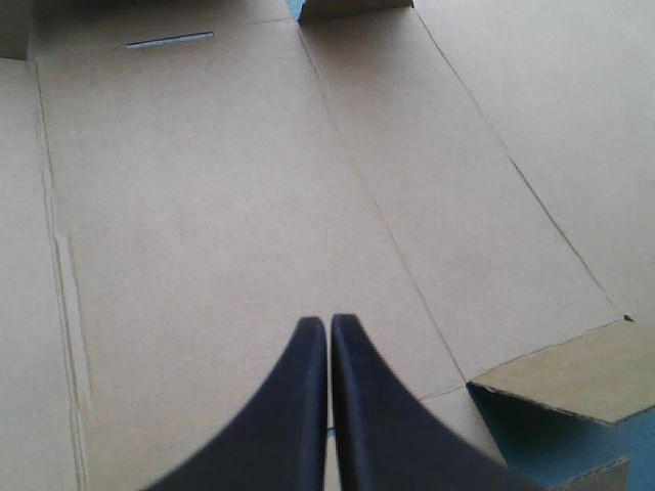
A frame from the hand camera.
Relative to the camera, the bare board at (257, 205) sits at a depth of 30.3 centimeters.
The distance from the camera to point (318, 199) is 31.1 centimeters.
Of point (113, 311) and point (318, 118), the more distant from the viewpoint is point (318, 118).
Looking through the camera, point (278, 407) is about 7.8 centimeters away.
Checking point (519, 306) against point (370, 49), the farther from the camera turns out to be point (370, 49).
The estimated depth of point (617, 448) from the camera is 25.1 centimeters.
